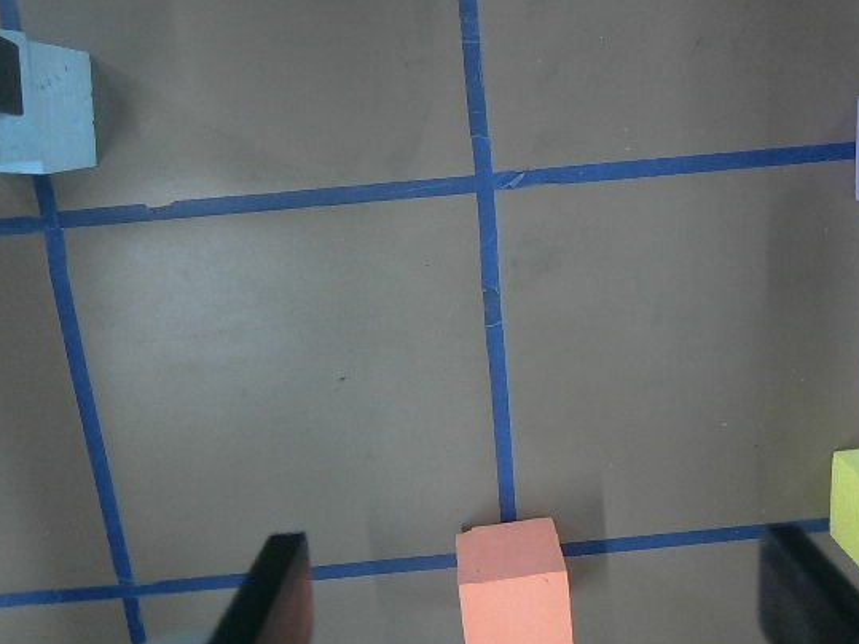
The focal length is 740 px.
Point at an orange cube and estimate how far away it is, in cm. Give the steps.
Location: (513, 582)
Edge pixels: (459, 598), (568, 588)
Span in the image = √((568 − 459)² + (598 − 588)²) = 109 px
Physical span ≈ 6.1 cm
Distance from the camera = focal length × physical span / span in the image = 740 × 6.1 / 109 = 41.4 cm
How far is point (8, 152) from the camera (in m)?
0.324
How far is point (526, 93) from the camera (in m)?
0.405
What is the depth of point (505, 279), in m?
0.429
